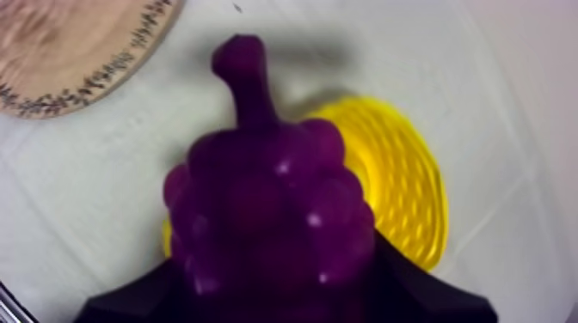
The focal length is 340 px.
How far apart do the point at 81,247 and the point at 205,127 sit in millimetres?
188

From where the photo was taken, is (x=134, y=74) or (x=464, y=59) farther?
(x=464, y=59)

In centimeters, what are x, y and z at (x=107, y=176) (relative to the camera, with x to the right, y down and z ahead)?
(-18.6, 1.4, 28.9)

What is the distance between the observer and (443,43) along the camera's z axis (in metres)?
0.336

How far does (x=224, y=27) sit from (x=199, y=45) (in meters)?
0.029

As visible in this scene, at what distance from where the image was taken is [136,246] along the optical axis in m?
0.302

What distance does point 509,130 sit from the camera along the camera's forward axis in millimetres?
363

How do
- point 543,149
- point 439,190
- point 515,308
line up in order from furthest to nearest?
point 515,308
point 543,149
point 439,190

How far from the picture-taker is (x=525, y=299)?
1.337 feet

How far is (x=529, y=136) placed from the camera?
0.367 m

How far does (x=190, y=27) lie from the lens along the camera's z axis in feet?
0.947

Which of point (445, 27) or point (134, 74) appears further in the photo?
point (445, 27)

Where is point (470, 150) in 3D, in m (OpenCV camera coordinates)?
(0.203, -0.014, 0.357)

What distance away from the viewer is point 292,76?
0.312 meters

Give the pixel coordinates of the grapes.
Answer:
(271, 215)

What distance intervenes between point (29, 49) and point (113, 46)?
11.0 centimetres

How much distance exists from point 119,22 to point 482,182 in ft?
1.440

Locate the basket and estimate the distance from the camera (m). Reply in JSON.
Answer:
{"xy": [404, 185], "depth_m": 0.289}

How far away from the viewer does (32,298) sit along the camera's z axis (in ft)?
0.920
